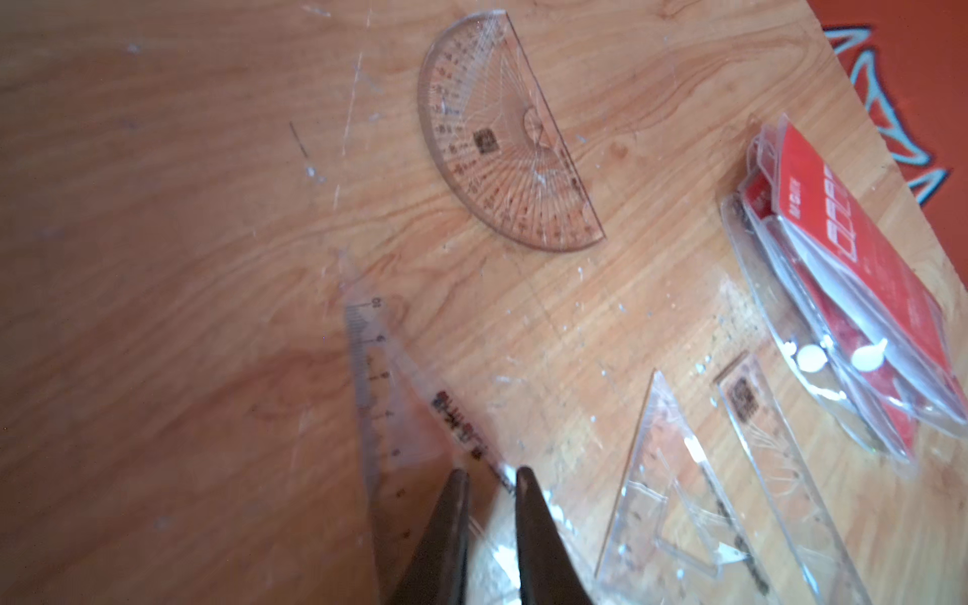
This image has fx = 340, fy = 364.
The square code at pixel (743, 398) is to the right of the end effector, true? Write 1 for yes and 0 for no.

1

How far forward until the jaws are level with the square code at pixel (743, 398)? No need to be exact. Spell it out.

Two inches

